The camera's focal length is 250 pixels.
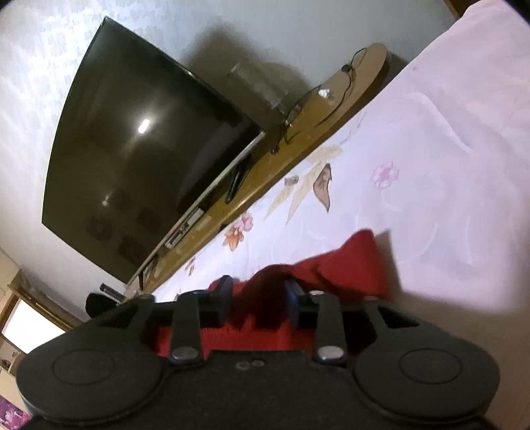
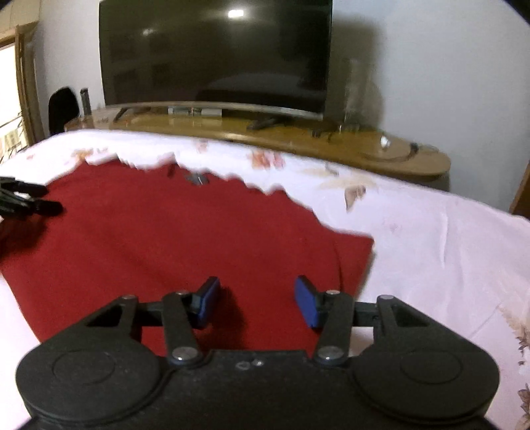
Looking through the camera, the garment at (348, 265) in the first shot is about 12cm away.
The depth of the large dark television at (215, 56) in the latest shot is 73cm.
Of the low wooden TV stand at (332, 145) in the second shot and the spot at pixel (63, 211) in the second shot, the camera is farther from the low wooden TV stand at (332, 145) in the second shot.
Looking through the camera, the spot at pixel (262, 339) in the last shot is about 13cm away.
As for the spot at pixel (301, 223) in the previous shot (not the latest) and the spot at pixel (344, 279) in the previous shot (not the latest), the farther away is the spot at pixel (301, 223) in the previous shot (not the latest).
